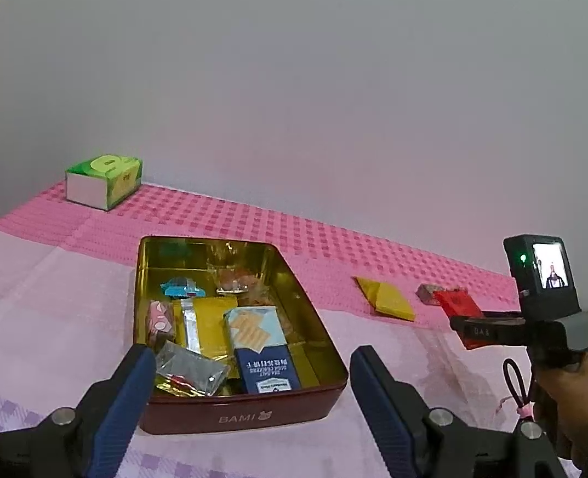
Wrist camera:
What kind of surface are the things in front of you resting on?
They are on a table with a pale pink covering that has a checked pattern along its edges.

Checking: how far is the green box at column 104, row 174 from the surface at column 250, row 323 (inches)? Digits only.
15.2

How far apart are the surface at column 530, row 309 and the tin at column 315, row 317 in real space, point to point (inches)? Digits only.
8.5

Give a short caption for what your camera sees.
Snack packets in a tin and on a table

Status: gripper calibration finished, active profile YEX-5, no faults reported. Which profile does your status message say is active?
YEX-5

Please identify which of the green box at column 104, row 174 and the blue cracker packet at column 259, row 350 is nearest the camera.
blue cracker packet

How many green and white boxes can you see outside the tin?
I can see one green and white box.

